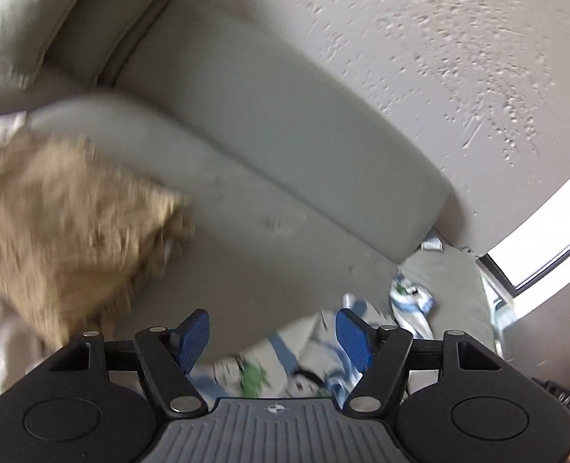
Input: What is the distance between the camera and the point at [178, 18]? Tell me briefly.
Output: Around 0.556 meters.
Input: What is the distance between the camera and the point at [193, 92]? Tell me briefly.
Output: Around 0.610 meters.
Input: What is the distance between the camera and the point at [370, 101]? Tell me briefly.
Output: Around 0.716 meters.
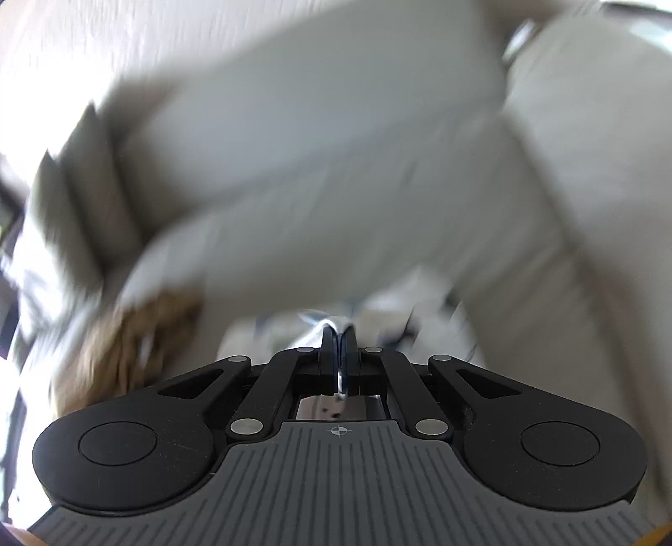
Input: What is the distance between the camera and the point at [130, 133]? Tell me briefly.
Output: Around 0.613 meters.
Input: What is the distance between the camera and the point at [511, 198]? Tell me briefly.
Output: Around 0.259 meters.
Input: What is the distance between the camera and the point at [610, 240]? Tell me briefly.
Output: Around 0.183 meters.
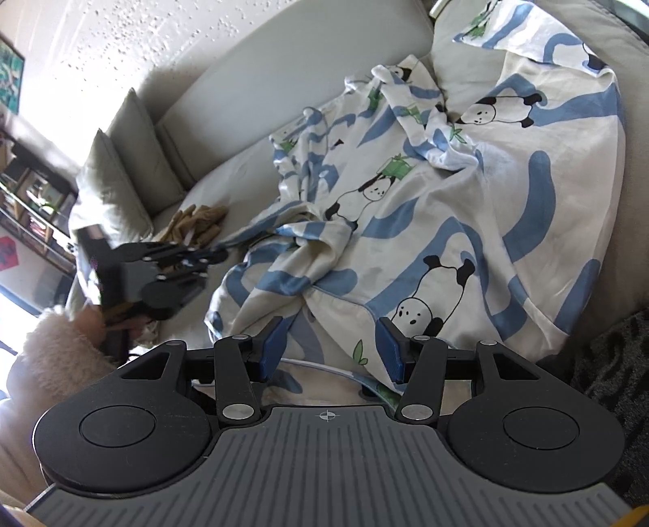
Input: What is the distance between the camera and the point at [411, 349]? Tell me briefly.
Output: Around 0.095 meters.
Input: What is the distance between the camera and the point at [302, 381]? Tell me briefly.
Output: Around 0.246 meters.
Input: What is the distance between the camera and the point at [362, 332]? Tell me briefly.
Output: Around 0.233 meters.
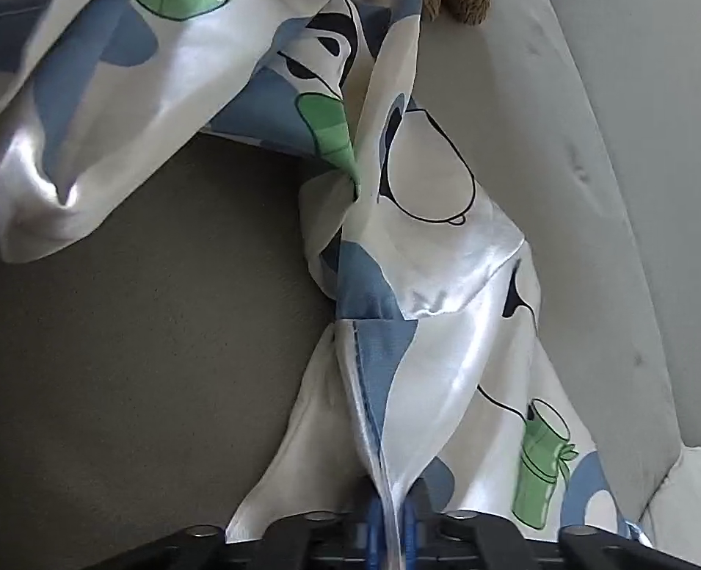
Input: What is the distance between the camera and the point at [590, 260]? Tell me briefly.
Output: Around 0.404 meters.
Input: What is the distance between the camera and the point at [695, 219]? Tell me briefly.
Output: Around 0.523 meters.
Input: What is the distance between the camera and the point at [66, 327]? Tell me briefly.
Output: Around 0.124 meters.
